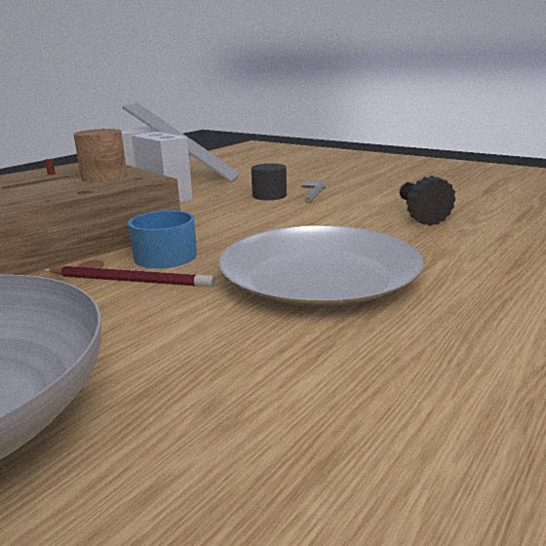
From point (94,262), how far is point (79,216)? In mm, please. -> 42 mm.
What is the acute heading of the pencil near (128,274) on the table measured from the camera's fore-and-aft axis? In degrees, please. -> 76 degrees.
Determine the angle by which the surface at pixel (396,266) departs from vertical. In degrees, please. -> 59 degrees.
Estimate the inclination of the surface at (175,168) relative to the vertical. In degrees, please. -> 0 degrees.
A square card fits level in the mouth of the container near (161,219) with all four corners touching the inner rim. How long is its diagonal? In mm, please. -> 52 mm.
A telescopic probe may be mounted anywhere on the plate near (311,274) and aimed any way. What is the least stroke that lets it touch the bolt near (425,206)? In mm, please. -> 73 mm.
